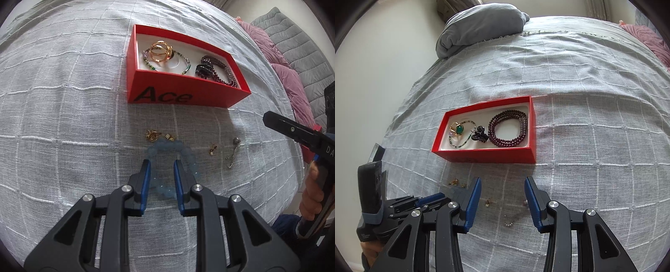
**Taking depth into account, what's the distance between the silver hook earring @ <237, 141> and the red box @ <184, 98>? Give it in cm.**
11.9

**how far apart the surface at <83, 193> and the dark clip @ <204, 70>
Give it in cm.**
19.8

**Estimate how far from the lens the silver hook earring @ <237, 141> is. Give it in cm.**
19.1

**Camera distance of the dark clip @ <204, 70>? Give it in cm.**
14.3

